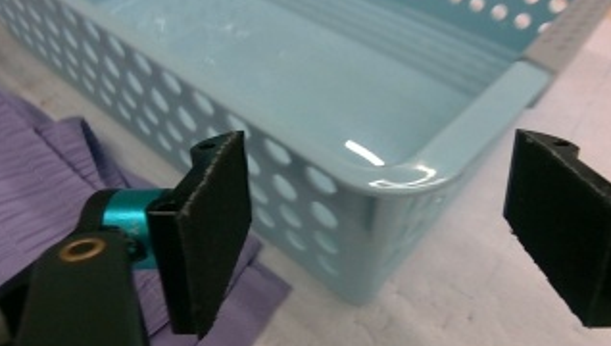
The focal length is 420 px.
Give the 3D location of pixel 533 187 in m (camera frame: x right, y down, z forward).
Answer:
(0.053, 0.003, 0.092)

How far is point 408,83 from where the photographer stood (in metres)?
0.234

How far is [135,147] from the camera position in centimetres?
21.0

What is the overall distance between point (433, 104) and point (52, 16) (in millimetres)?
176

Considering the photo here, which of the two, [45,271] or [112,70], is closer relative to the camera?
[45,271]

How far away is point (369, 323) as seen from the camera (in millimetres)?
147

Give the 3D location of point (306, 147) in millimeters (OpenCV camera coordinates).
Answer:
(1, -6, 94)

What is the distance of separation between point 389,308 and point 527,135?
0.084 metres

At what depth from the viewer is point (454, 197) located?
18.1cm

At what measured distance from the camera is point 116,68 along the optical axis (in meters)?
0.160

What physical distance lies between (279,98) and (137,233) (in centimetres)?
15.7

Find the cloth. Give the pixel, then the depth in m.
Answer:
(4, 183), 0.157 m

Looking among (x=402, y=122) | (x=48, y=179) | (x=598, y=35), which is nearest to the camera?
(x=48, y=179)

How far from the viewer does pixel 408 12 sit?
0.934ft

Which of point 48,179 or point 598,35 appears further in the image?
point 598,35

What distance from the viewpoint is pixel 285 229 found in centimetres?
14.6

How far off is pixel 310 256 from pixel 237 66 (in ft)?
0.475

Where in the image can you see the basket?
(371, 231)

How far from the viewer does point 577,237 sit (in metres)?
0.077
